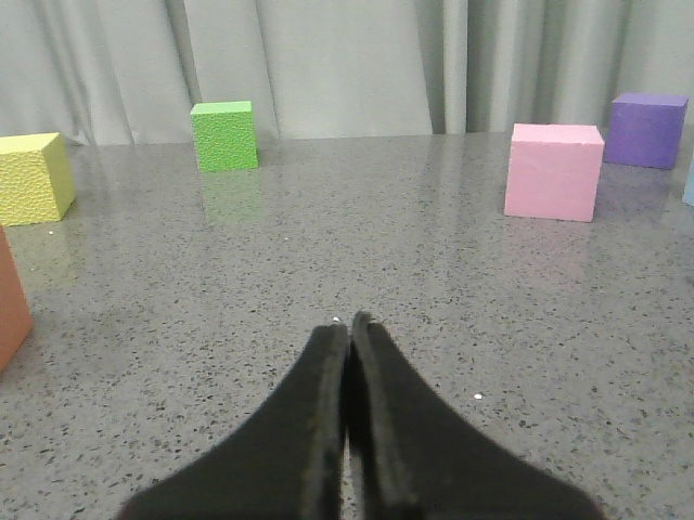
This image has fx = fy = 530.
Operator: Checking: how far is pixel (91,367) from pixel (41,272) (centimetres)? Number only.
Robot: 13.2
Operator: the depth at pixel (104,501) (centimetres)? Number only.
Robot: 18.8
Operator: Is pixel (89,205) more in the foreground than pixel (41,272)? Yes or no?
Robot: No.
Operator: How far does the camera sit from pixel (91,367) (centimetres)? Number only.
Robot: 25.8
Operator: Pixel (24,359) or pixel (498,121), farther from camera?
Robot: pixel (498,121)
